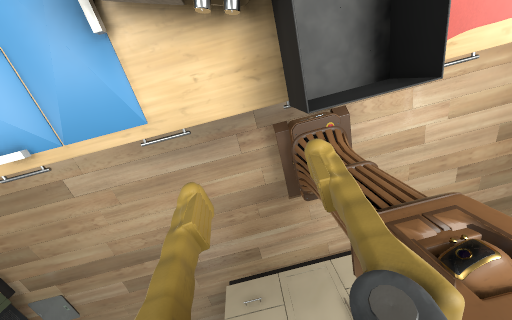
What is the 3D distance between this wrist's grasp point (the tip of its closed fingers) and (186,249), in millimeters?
60

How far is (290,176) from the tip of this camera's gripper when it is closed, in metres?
1.190

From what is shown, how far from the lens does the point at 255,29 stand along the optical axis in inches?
14.91

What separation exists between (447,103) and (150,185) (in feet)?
6.969

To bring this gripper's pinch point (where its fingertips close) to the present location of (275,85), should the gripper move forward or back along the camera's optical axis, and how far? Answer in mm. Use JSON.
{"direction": "forward", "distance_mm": 283}

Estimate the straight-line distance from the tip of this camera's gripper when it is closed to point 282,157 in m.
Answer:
1.126

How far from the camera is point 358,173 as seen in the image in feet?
2.609

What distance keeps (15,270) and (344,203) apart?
2.561 metres

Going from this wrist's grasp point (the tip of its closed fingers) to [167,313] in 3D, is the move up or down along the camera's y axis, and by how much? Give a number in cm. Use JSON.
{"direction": "down", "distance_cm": 3.8}

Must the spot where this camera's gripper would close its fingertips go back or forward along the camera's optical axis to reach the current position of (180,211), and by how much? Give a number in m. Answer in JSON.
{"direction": "back", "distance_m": 0.020}

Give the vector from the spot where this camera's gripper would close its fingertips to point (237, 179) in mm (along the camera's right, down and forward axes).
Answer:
(-134, 127, 1287)

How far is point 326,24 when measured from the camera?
0.383 m

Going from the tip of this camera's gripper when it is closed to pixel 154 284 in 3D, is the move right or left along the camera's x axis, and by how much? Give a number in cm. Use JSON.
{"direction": "left", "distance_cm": 4.0}

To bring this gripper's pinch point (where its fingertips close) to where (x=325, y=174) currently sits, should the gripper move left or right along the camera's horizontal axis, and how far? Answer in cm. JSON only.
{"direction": "right", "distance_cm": 3.4}

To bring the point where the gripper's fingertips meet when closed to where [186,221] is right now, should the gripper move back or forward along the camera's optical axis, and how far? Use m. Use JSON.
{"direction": "back", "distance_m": 0.032}

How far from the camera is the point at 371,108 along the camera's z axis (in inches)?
51.83

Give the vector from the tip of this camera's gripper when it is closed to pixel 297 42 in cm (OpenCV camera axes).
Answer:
(6.0, -18.3, 15.0)

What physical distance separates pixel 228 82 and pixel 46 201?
1.742 m

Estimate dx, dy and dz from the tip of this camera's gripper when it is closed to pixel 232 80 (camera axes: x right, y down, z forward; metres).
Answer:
(-0.049, -0.178, 0.273)

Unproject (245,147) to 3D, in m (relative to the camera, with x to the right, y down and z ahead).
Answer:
(-0.071, -0.085, 1.342)
